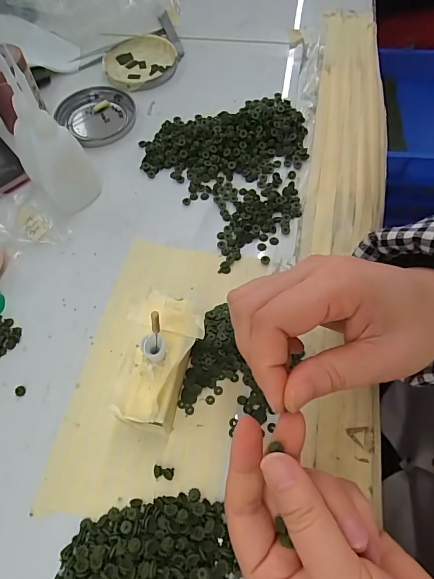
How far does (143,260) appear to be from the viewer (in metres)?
0.307

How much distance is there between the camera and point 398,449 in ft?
1.134

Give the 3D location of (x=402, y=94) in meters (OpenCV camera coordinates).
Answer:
(0.443, -0.469, 0.976)

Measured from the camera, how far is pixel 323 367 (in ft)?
0.594

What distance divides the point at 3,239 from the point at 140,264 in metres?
0.112

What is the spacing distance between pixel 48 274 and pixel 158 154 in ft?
0.484

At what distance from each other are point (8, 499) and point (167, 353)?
13.1 cm

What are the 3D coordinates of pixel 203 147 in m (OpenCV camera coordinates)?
(-0.013, -0.125, 0.348)

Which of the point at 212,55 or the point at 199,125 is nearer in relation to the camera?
the point at 199,125

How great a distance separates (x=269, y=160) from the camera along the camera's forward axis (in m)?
0.354

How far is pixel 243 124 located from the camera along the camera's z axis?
0.356 metres

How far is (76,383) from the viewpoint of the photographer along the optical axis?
0.844 feet

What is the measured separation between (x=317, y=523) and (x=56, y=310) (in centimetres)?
22.2

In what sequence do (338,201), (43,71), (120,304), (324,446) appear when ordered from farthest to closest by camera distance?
1. (43,71)
2. (338,201)
3. (120,304)
4. (324,446)

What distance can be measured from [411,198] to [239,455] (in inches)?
34.25

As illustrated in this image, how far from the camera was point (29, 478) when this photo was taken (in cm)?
22.9

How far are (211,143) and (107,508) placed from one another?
29.5 centimetres

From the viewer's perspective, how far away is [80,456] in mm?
234

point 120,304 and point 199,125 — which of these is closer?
point 120,304

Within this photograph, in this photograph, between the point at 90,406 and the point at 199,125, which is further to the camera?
the point at 199,125

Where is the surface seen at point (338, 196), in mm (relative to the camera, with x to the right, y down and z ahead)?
(100, -76, 329)

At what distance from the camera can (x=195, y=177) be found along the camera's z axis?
1.130 feet

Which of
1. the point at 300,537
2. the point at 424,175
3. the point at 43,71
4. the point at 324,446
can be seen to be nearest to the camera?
the point at 300,537
